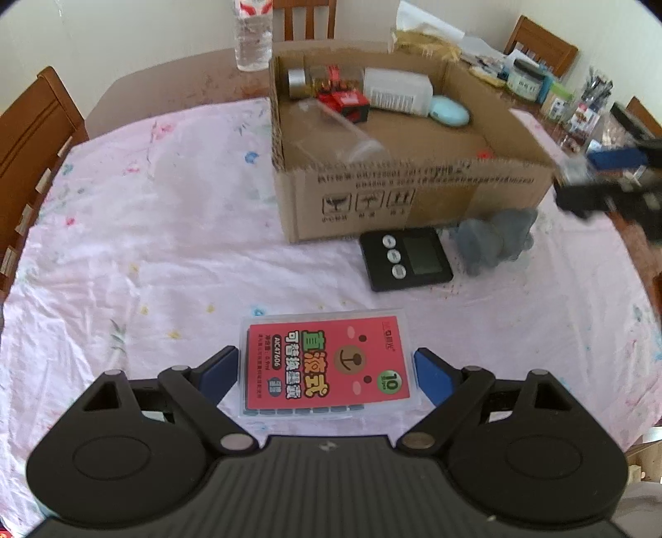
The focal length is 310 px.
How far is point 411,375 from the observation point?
13.7 centimetres

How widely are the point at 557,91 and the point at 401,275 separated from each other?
536 millimetres

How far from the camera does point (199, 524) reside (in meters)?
0.034

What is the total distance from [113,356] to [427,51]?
0.630 metres

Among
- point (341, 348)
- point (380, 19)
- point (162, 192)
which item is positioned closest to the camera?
point (341, 348)

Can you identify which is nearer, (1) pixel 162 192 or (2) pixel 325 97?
(1) pixel 162 192

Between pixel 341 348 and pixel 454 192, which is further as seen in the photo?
pixel 454 192

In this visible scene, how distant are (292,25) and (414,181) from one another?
1151 mm

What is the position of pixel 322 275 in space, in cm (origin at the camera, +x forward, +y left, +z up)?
(23.1, 0.3, 0.2)

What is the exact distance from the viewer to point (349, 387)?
0.134m

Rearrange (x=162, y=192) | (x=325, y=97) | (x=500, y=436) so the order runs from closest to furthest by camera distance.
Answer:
(x=500, y=436)
(x=162, y=192)
(x=325, y=97)

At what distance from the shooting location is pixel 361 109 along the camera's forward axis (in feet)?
0.981

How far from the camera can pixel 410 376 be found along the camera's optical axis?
137 millimetres

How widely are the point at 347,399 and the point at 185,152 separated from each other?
0.306m

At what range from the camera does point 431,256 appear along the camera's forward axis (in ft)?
0.779

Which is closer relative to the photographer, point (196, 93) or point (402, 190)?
point (402, 190)

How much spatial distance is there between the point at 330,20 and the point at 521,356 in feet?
4.117

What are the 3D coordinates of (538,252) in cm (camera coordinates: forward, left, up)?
(25.5, -21.1, 2.6)

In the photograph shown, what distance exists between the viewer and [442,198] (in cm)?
22.1

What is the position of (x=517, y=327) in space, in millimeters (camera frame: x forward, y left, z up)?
(216, -156, -41)

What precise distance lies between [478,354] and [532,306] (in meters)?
0.077

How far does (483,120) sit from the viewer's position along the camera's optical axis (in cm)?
30.4

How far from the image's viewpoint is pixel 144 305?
8.20 inches
